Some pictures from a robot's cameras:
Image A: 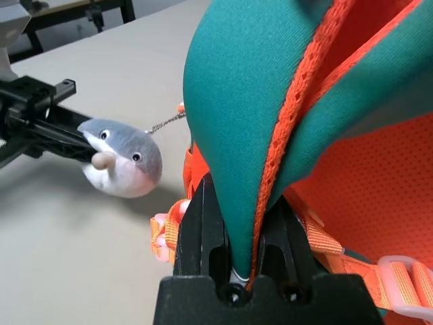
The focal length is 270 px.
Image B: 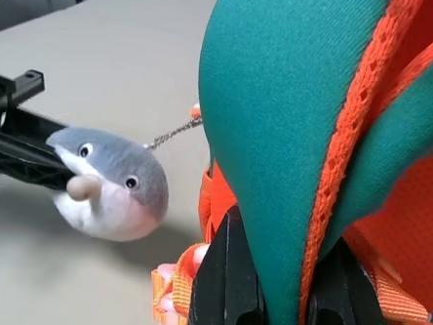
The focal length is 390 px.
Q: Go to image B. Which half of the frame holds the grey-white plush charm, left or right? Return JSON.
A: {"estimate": "left"}
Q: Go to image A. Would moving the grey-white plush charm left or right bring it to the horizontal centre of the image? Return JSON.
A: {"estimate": "right"}
